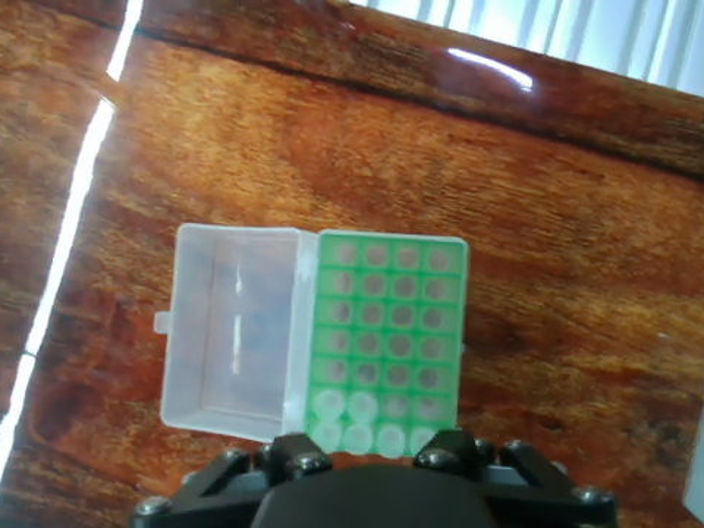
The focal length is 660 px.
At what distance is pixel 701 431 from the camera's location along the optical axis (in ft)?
1.58

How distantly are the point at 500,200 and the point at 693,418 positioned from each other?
8.69 inches

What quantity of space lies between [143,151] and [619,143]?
1.214 ft

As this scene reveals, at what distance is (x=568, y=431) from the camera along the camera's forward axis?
1.646 ft

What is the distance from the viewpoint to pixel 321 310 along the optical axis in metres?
0.38

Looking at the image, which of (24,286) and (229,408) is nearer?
(229,408)

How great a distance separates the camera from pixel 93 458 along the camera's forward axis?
52.7 centimetres

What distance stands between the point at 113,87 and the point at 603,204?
1.286 feet

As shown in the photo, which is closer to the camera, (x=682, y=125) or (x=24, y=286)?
(x=682, y=125)

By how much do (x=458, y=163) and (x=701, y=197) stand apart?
18.8 cm

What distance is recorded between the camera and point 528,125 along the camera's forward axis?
1.663 ft

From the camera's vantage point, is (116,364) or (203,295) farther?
(116,364)

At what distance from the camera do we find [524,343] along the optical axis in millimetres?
505

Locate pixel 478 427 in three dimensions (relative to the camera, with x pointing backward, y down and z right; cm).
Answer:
(-50.6, 12.6, 9.7)

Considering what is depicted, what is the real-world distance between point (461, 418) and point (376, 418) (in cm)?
15.6

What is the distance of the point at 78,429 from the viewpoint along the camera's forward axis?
52.8 cm

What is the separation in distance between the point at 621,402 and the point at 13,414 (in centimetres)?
46.8

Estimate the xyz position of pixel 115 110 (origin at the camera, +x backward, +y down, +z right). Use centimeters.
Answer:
(-52.9, -12.0, -18.5)

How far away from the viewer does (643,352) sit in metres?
0.50

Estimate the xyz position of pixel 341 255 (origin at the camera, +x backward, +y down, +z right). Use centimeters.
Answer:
(-37.8, -0.5, -0.6)

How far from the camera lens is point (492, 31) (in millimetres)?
511
